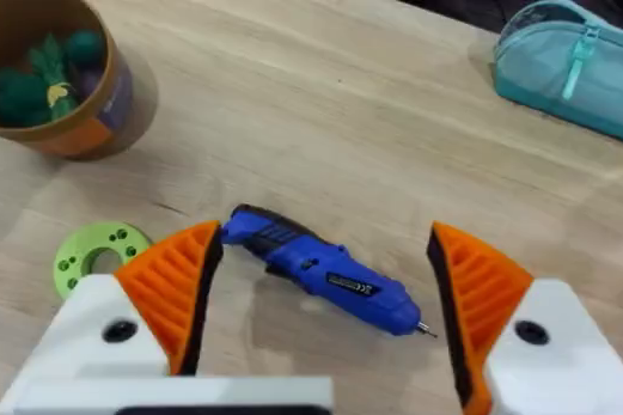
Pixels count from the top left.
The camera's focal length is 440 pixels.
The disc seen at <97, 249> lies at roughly 41.1 cm from the camera.
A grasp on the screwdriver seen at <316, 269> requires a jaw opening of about 5.3 cm.
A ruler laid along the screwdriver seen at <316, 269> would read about 20.0 cm.
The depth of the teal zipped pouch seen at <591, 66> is 42.4 cm.
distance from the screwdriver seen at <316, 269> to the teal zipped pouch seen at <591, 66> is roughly 33.1 cm
